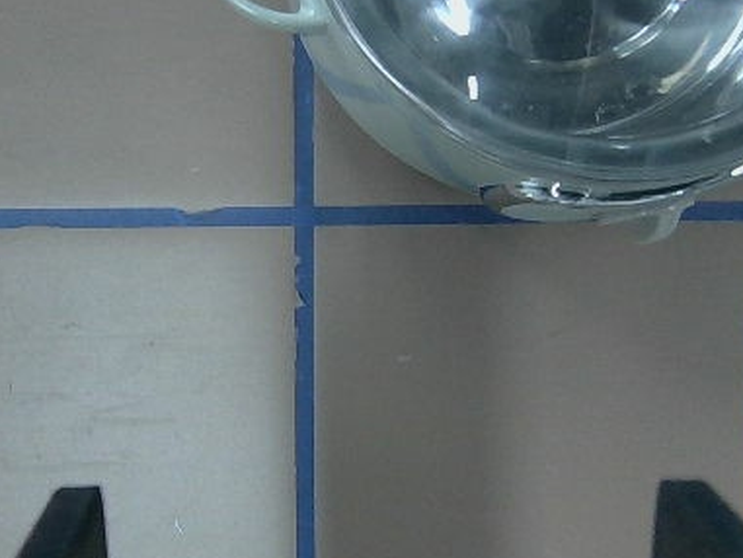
how much do we shift the wrist sideways to center the fingers on the lid
[A] 10 cm to the left
[B] 10 cm to the right
[B] 10 cm to the right
So how far away from us is the lid in this picture?
[A] 37 cm
[B] 18 cm
[A] 37 cm
Which direction along the image's vertical axis must the gripper shift to point at the lid?
[A] down
[B] up
[B] up
